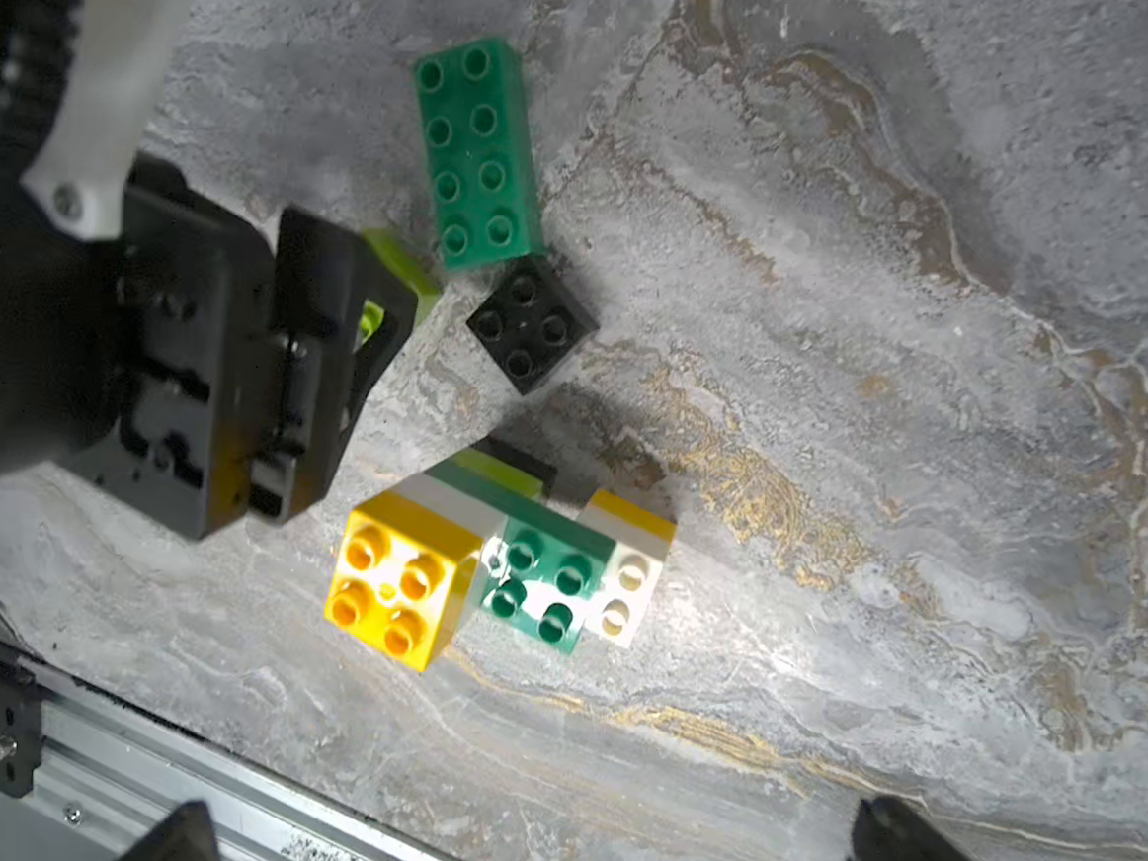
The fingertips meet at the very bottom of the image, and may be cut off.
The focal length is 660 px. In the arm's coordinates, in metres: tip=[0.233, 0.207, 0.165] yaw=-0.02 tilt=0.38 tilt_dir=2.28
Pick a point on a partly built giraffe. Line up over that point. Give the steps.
Partly built giraffe: pixel (500, 567)
Where the gripper would land: (650, 558)
Offset right in the image ~ -0.043 m
Offset up in the image ~ 0.000 m
Image right, in the arm's axes = (cos(yaw), sin(yaw)) = (cos(-0.02), sin(-0.02)) = (1.000, -0.020)
Image up, in the arm's axes = (-sin(yaw), cos(yaw)) = (0.020, 1.000)
Move = offset right * image right + offset up * image up = -0.043 * (1.000, -0.020) + 0.000 * (0.020, 1.000) = (-0.043, 0.001) m
Target = tip + move = (0.233, 0.207) + (-0.043, 0.001) = (0.190, 0.208) m
Length of the move = sqrt((-0.043)**2 + 0.001**2) = 0.043 m
Lined up before moving (within 0.02 m)? 0.043 >= 0.02, so no
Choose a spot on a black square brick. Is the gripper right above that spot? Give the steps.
Black square brick: pixel (531, 323)
Where the gripper would land: (650, 558)
Offset right in the image ~ -0.045 m
Offset up in the image ~ 0.068 m
Image right, in the arm's axes = (cos(yaw), sin(yaw)) = (cos(-0.02), sin(-0.02)) = (1.000, -0.020)
Image up, in the arm's axes = (-sin(yaw), cos(yaw)) = (0.020, 1.000)
Move = offset right * image right + offset up * image up = -0.045 * (1.000, -0.020) + 0.068 * (0.020, 1.000) = (-0.044, 0.069) m
Target = tip + move = (0.233, 0.207) + (-0.044, 0.069) = (0.189, 0.276) m
Length of the move = sqrt((-0.044)**2 + 0.069**2) = 0.082 m
Lined up (within 0.02 m)? 0.082 >= 0.02, so no
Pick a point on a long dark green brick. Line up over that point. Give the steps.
Long dark green brick: pixel (477, 158)
Where the gripper would land: (650, 558)
Offset right in the image ~ -0.063 m
Offset up in the image ~ 0.119 m
Image right, in the arm's axes = (cos(yaw), sin(yaw)) = (cos(-0.02), sin(-0.02)) = (1.000, -0.020)
Image up, in the arm's axes = (-sin(yaw), cos(yaw)) = (0.020, 1.000)
Move = offset right * image right + offset up * image up = -0.063 * (1.000, -0.020) + 0.119 * (0.020, 1.000) = (-0.061, 0.120) m
Target = tip + move = (0.233, 0.207) + (-0.061, 0.120) = (0.172, 0.327) m
Length of the move = sqrt((-0.061)**2 + 0.120**2) = 0.135 m
Lined up before moving (within 0.02 m)? 0.135 >= 0.02, so no
